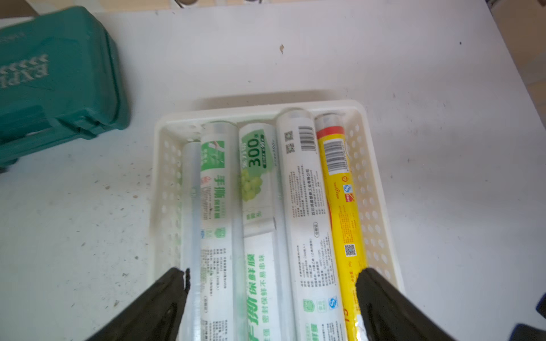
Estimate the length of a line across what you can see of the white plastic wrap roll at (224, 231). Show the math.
True span ≈ 4.4 cm
Endpoints: (201, 231), (242, 231)
Span in the image = 242 - 201 = 41 px
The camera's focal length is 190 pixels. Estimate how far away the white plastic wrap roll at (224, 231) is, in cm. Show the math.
Depth = focal length * true span / span in the image = 190 * 4.4 / 41 = 20.4 cm
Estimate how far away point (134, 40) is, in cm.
35.1
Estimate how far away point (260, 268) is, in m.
0.195
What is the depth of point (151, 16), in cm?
36.7
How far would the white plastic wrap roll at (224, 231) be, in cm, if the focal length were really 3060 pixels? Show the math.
Depth = focal length * true span / span in the image = 3060 * 4.4 / 41 = 328.4 cm
